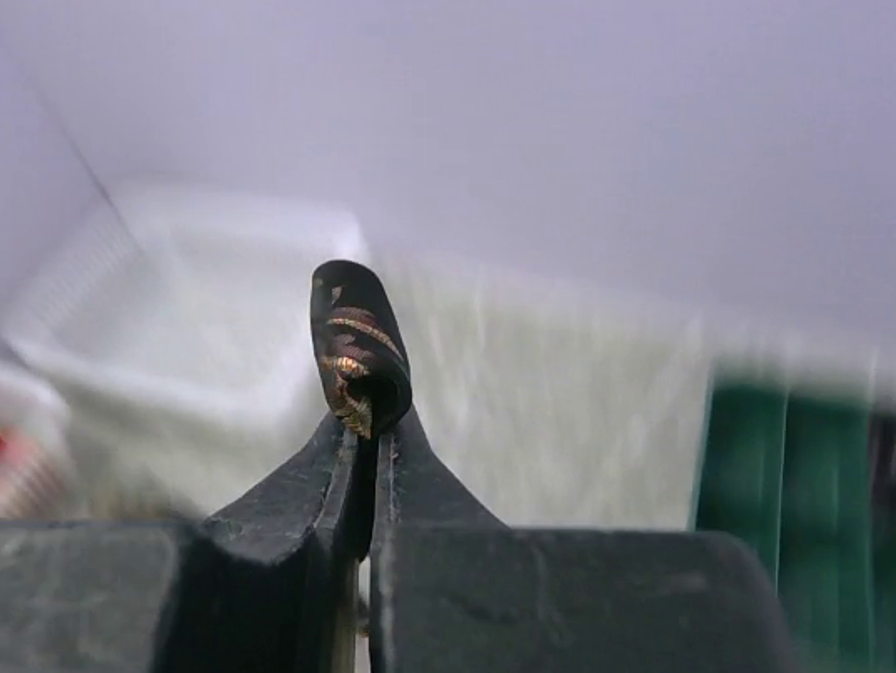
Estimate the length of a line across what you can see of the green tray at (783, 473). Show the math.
Actual size ≈ 21.0 cm
Edge pixels: (805, 394), (805, 657)
Size in pixels = 657 − 394 = 263 px
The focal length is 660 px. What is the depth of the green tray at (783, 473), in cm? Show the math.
Depth = focal length × actual size ÷ size in pixels = 660 × 21.0 ÷ 263 = 52.7 cm
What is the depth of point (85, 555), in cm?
3.3
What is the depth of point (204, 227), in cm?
82.1
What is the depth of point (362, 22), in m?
0.592
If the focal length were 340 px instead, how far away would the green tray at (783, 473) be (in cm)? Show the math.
Depth = focal length × actual size ÷ size in pixels = 340 × 21.0 ÷ 263 = 27.1 cm
